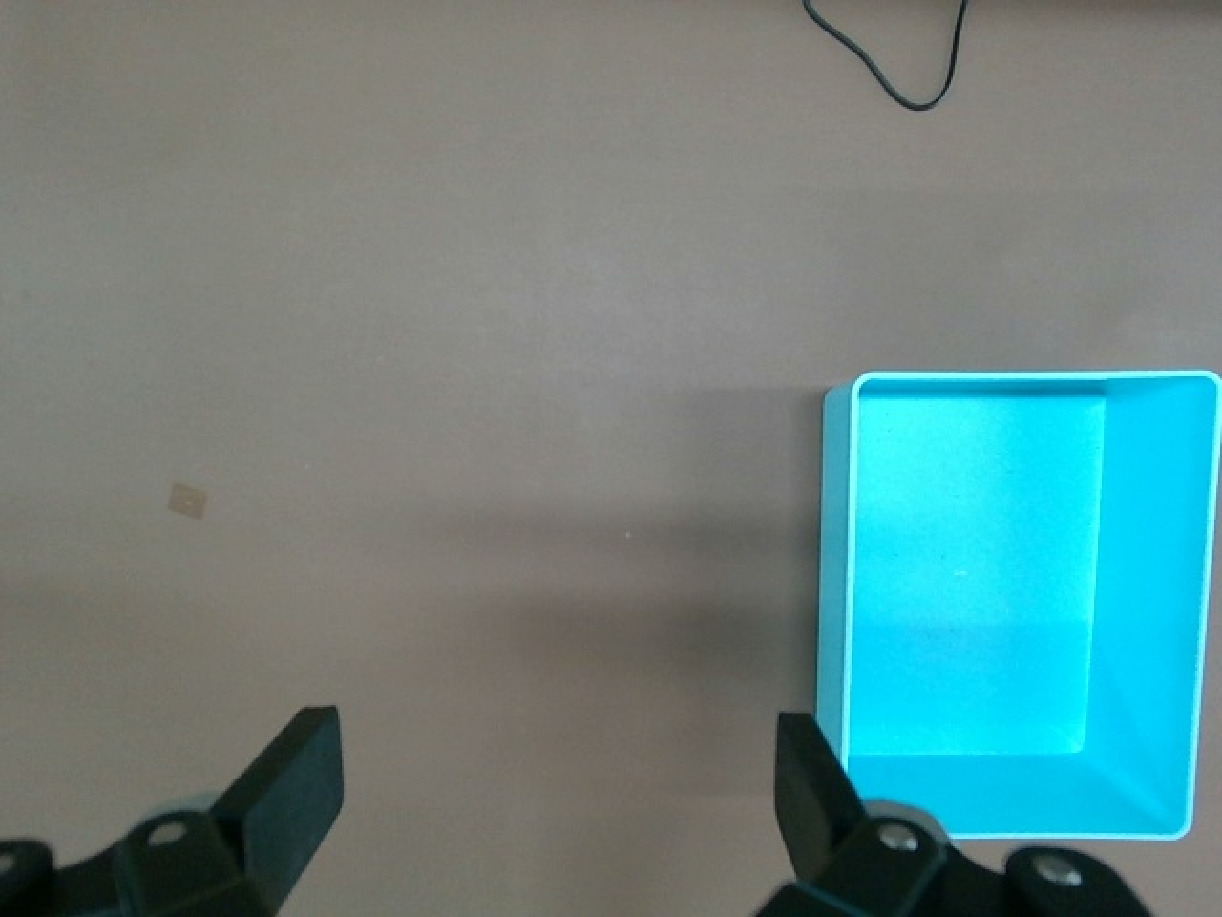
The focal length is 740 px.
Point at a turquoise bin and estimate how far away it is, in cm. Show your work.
Pixel: (1020, 516)
Endpoints: (1009, 835), (1022, 373)
Size in pixels = √((1022 - 1009)² + (835 - 373)²) = 462 px
True size ≈ 33.6 cm
Depth = focal length · true size / size in pixels = 740 · 33.6 / 462 = 53.8 cm
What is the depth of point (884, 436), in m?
0.58
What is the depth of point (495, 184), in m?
0.56
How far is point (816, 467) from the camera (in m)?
0.58
